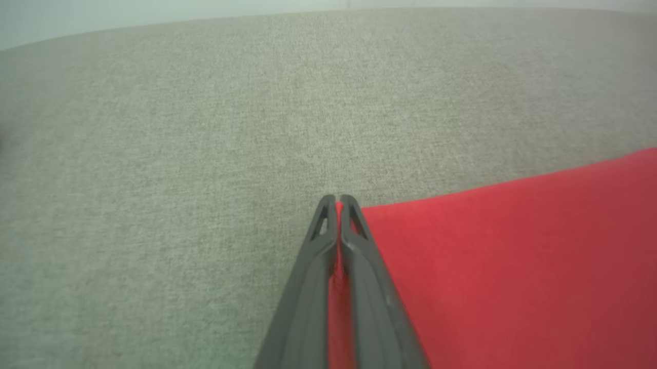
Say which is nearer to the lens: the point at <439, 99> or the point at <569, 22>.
The nearer one is the point at <439, 99>.
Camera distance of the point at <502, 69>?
It's about 0.166 m away.
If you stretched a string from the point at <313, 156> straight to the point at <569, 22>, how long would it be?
Roughly 0.281 m.
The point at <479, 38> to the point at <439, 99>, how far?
Looks like 0.092 m.
